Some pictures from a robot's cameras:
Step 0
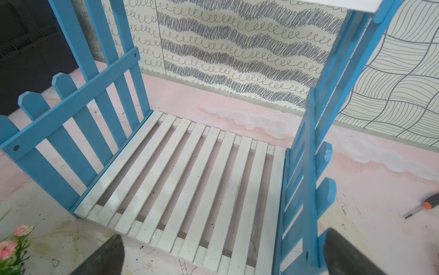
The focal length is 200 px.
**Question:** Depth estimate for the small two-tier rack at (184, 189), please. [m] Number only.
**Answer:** 0.314

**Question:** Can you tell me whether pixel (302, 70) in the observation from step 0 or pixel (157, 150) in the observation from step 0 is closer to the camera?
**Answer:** pixel (157, 150) in the observation from step 0

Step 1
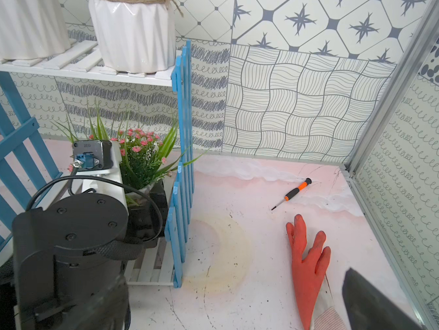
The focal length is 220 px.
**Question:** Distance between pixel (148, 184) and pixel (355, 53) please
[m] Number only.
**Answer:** 0.504

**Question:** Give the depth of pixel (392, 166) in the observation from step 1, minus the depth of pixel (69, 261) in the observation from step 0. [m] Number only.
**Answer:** 0.245

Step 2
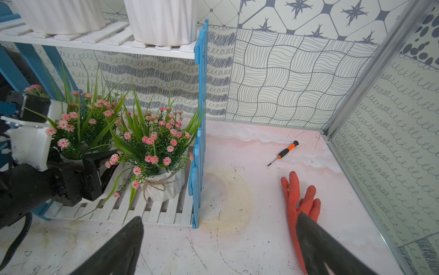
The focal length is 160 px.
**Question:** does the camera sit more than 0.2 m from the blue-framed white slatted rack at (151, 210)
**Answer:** Yep

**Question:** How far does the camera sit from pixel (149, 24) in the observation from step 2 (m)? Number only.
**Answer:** 0.181

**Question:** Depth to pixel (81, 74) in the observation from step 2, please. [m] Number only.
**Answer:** 0.495

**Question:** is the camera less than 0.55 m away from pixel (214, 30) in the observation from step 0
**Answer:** Yep

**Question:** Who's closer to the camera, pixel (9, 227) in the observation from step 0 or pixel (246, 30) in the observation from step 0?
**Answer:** pixel (9, 227) in the observation from step 0

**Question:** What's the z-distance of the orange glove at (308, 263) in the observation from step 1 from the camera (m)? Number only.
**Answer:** 0.371

